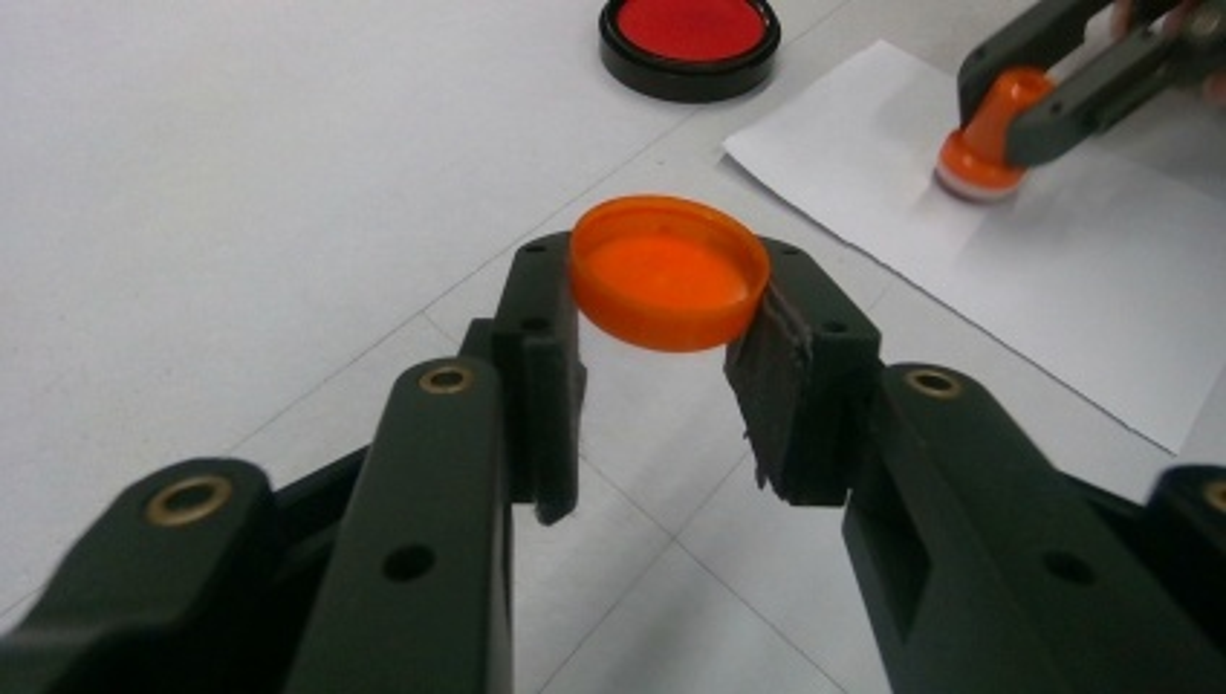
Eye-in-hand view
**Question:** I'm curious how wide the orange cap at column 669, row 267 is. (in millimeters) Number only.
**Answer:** 26

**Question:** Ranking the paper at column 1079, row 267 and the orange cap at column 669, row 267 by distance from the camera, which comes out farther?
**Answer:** paper

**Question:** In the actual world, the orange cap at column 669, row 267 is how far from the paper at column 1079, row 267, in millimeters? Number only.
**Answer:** 173

